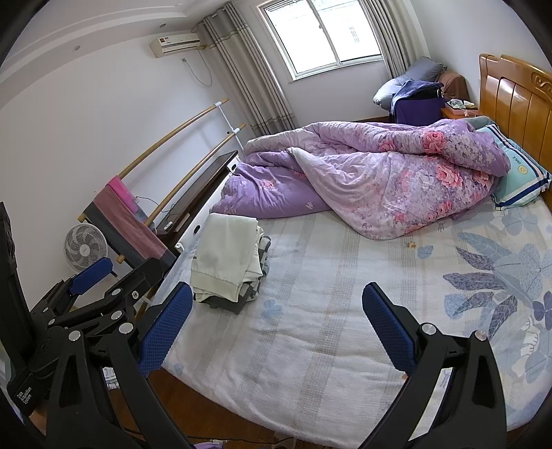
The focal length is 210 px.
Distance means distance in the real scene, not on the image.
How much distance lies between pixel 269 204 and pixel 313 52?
2.837 metres

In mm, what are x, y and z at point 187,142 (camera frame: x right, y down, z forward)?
(-1127, -1051, 2415)

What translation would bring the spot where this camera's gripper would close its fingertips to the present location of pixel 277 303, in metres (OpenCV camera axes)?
(0.006, 0.249, 0.606)

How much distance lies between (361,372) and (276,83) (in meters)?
3.422

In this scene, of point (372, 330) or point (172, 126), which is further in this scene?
point (172, 126)

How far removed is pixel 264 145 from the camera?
152.4 cm

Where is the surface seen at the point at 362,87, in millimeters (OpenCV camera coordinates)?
(1227, -1959, 2394)

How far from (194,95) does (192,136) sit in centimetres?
69.4

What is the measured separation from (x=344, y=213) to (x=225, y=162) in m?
2.070

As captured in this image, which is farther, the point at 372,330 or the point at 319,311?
the point at 319,311

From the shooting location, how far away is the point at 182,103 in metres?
2.303

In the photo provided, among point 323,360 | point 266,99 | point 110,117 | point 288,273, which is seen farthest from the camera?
point 266,99

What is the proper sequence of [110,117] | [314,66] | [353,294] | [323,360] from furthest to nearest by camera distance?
[314,66] > [110,117] > [353,294] > [323,360]

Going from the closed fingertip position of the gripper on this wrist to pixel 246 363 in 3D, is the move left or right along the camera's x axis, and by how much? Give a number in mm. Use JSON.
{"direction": "left", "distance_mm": 99}

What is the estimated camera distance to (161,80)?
1948 mm

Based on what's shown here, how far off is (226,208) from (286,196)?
41.3cm

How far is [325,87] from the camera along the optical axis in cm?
260.9

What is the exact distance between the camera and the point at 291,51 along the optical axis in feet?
8.051

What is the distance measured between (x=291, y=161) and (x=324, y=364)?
1.048 m

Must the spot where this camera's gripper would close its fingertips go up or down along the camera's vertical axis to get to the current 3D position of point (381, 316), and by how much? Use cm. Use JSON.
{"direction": "down", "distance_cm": 2.0}

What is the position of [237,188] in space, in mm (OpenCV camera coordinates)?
(-240, -231, 1316)

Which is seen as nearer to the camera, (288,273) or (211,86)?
(288,273)

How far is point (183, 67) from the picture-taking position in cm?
223.5

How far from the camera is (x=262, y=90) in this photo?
2861 millimetres

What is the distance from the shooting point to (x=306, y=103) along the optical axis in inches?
113.43

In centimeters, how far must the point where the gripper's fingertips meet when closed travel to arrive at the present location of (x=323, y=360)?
55.2

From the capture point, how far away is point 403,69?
187.4cm
